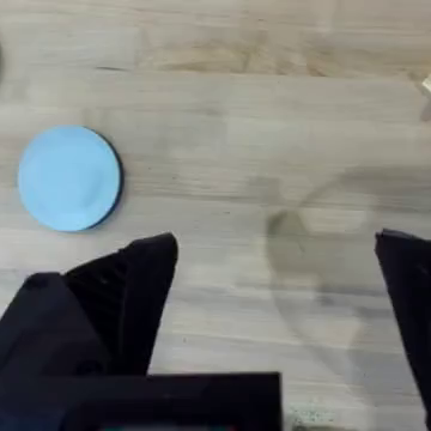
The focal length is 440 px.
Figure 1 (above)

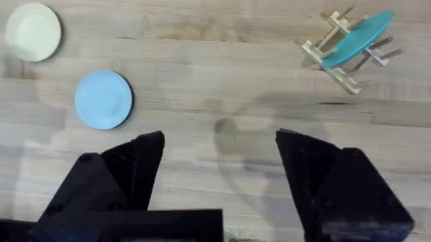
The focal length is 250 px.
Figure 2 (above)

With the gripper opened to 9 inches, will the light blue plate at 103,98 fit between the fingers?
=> yes
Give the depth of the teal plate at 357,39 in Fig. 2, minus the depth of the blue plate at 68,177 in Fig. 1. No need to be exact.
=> -4 inches
